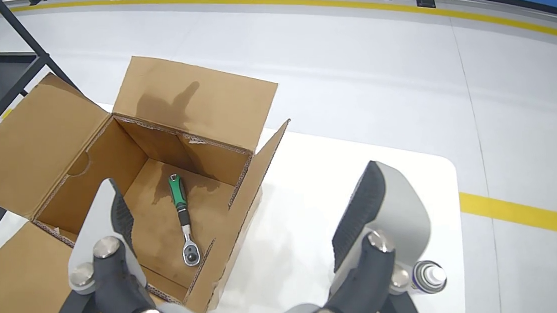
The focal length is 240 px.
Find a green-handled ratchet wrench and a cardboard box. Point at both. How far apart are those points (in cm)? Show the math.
Green-handled ratchet wrench: pixel (191, 253), depth ≈ 43.9 cm
Cardboard box: pixel (195, 123), depth ≈ 39.5 cm
Difference in the image plane ≈ 22.9 cm
Depth difference = 43.9 − 39.5 = 4.4 cm
Straight-line distance = √(difference in the image plane² + depth difference²) = √(22.9² + 4.4²) = 23.3 cm
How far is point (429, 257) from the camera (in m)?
0.414
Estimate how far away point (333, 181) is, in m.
0.504
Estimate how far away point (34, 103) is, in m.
0.392
